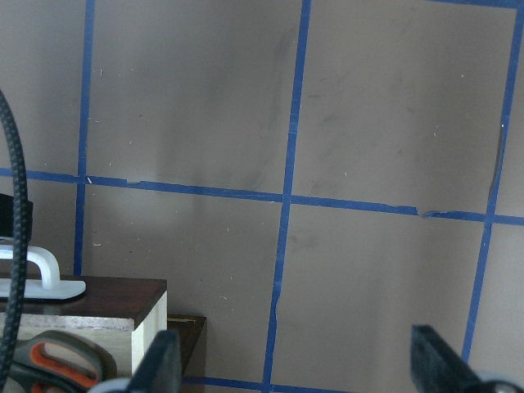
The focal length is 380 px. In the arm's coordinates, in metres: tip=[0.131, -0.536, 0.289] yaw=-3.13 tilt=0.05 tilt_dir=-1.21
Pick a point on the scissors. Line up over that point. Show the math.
Scissors: at (55, 359)
Spot straight below the gripper: (280, 232)
Gap right in the image ≈ -0.175 m
Gap up in the image ≈ -0.067 m
Image right, in the arm's axes = (cos(yaw), sin(yaw)) = (cos(-3.13), sin(-3.13)) = (-1.000, -0.012)
Image up, in the arm's axes = (-sin(yaw), cos(yaw)) = (0.012, -1.000)
Move = gap right * image right + gap up * image up = -0.175 * (-1.000, -0.012) + (-0.067) * (0.012, -1.000) = (0.174, 0.069) m
New position = tip + move = (0.131, -0.536) + (0.174, 0.069) = (0.305, -0.467) m
Distance to move = sqrt(0.174^2 + 0.069^2) = 0.187 m
Lined up before moving (within 0.02 m)? 0.187 >= 0.02, so no
